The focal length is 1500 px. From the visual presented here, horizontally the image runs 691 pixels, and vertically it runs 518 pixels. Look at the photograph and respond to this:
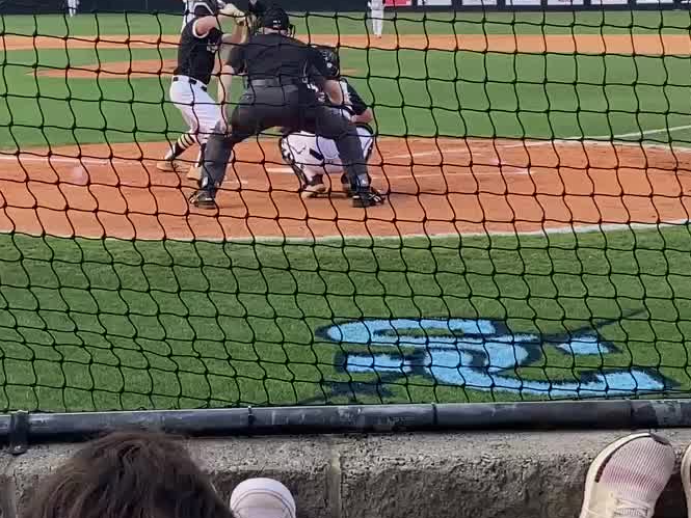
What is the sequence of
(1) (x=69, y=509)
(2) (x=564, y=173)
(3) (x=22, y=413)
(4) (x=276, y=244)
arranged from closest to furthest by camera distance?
(1) (x=69, y=509)
(3) (x=22, y=413)
(4) (x=276, y=244)
(2) (x=564, y=173)

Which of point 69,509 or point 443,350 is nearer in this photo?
point 69,509

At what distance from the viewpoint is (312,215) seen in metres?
9.97

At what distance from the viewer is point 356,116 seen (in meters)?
11.2

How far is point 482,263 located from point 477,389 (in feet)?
8.27

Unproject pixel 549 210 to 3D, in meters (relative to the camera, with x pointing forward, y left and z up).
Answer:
(9.89, -1.33, 0.32)

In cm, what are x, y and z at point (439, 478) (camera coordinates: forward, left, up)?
(333, -20, -48)

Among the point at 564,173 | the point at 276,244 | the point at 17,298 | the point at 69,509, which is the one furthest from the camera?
the point at 564,173

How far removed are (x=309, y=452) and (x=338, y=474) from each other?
10 centimetres

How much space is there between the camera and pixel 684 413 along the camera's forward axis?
11.7 ft

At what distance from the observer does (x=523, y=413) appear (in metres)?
3.58

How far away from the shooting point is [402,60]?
2330 cm

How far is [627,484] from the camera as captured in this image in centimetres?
325

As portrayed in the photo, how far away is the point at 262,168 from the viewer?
12.3m

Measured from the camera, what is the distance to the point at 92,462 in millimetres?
2273

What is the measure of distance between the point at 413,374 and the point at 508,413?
2.30 m

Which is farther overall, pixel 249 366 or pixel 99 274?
pixel 99 274

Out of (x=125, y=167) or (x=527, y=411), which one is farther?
(x=125, y=167)

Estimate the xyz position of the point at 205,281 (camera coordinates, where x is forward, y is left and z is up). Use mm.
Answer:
(7513, 701, -112)

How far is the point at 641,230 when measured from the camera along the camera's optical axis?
347 inches

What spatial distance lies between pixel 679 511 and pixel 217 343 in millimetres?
3041

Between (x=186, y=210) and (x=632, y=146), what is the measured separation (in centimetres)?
461

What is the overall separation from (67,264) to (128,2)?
18.2m
